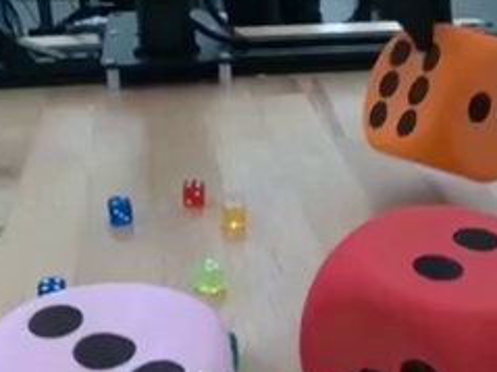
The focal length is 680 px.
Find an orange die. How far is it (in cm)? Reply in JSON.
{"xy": [454, 98], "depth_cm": 38.3}
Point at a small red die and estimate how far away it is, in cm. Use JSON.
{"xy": [446, 306], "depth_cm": 21.3}
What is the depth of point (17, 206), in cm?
44.8
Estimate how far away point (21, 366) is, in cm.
19.2
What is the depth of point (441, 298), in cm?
21.6
